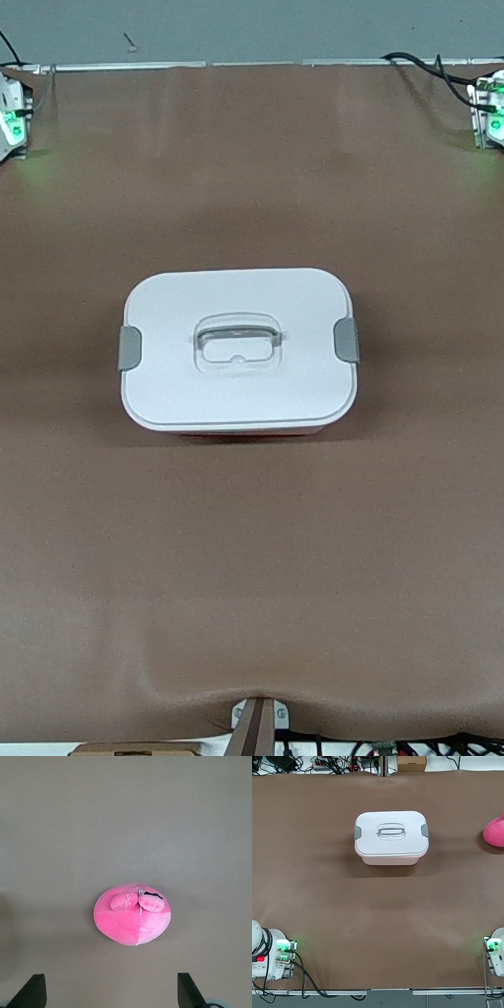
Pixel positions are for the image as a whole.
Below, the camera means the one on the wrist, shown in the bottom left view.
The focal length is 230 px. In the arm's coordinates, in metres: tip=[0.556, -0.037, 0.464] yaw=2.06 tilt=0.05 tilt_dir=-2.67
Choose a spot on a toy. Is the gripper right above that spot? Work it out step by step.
Toy: at (132, 914)
Spot straight below the gripper: (120, 913)
Gap right in the image ≈ 0.026 m
Gap up in the image ≈ -0.002 m
Image right, in the arm's axes = (cos(yaw), sin(yaw)) = (cos(2.06), sin(2.06)) = (-0.470, 0.883)
Image up, in the arm's axes = (-sin(yaw), cos(yaw)) = (-0.883, -0.470)
Move = gap right · image right + gap up · image up = 0.026 · (-0.470, 0.883) + (-0.002) · (-0.883, -0.470) = (-0.010, 0.024) m
New position = tip + move = (0.556, -0.037) + (-0.010, 0.024) = (0.546, -0.013) m
Distance to move = √((-0.010)² + 0.024²) = 0.026 m
Lined up (within 0.02 m)? 0.026 ≥ 0.02, so no
